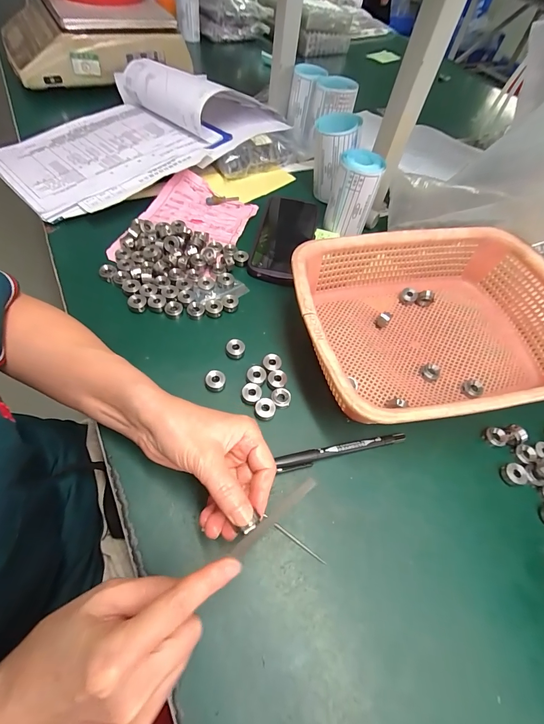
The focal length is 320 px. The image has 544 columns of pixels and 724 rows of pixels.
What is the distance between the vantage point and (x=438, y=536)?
0.909 feet

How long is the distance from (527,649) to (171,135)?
0.730 meters

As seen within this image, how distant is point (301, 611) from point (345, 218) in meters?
0.445

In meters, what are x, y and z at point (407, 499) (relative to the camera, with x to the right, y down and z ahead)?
(0.122, 0.124, 0.290)

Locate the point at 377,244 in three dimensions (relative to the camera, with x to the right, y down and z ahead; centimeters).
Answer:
(12.0, -13.5, 36.9)

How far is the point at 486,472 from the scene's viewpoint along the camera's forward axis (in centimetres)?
31.3

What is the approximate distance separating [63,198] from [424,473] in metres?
0.542

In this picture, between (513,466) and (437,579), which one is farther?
(513,466)

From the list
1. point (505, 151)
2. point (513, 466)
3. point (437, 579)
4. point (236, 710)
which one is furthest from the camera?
point (505, 151)

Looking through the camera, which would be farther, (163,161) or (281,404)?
(163,161)

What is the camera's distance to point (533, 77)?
431 mm

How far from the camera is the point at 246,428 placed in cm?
25.0

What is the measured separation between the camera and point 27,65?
56.8 cm

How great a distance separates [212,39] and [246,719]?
129.3 centimetres

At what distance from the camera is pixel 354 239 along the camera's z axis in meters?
0.361

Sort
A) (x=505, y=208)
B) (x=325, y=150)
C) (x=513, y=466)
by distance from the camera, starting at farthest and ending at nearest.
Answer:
(x=325, y=150)
(x=505, y=208)
(x=513, y=466)

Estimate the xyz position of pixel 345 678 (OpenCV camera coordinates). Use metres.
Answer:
(0.051, 0.219, 0.223)

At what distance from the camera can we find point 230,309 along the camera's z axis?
373 millimetres

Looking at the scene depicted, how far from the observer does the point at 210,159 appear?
0.503m

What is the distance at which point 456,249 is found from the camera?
39.7cm

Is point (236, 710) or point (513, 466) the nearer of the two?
point (236, 710)

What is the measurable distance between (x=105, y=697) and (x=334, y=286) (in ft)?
1.269

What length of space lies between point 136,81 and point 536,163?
585mm
